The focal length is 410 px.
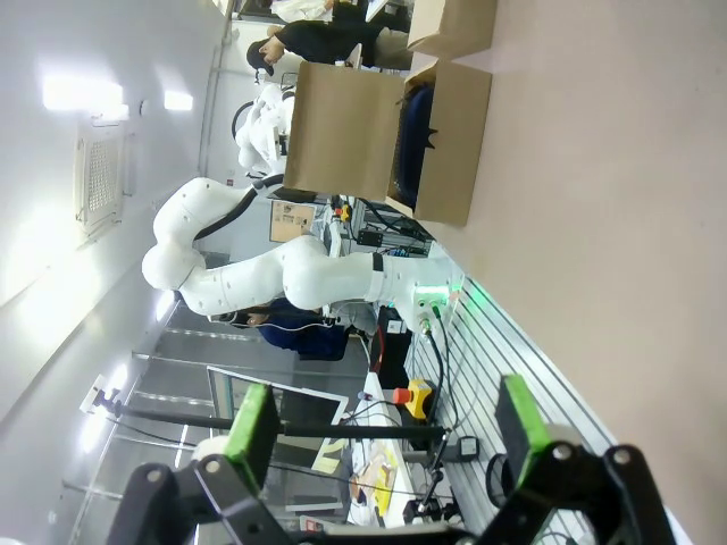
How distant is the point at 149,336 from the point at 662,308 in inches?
165.21

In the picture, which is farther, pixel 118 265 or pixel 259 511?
pixel 118 265

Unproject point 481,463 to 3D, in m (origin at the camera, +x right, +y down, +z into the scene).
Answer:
(0.227, 0.354, 0.712)

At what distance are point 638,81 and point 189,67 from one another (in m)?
4.44

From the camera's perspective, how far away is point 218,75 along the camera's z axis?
14.840 feet

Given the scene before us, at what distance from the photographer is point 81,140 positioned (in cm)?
202.8

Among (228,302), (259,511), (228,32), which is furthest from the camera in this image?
(228,32)

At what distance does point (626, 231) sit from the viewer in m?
0.29

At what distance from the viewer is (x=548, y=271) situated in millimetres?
397

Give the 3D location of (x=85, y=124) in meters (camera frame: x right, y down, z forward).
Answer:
(-1.758, -0.989, 2.035)

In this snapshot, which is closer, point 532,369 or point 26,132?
point 532,369

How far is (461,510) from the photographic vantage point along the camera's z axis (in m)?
0.73

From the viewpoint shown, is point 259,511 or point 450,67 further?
point 450,67

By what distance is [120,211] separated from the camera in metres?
2.76

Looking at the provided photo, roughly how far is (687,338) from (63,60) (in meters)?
2.75

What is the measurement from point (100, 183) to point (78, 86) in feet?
2.43

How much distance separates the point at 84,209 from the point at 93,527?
2284 mm

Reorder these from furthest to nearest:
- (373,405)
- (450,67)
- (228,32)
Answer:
1. (228,32)
2. (373,405)
3. (450,67)

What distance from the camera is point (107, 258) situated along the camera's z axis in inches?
104.54

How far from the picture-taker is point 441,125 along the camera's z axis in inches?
22.51

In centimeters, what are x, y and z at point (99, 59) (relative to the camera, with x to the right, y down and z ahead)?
(-174.2, -145.7, 201.4)

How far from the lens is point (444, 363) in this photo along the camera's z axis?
933 mm

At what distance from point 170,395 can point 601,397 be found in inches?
151.35
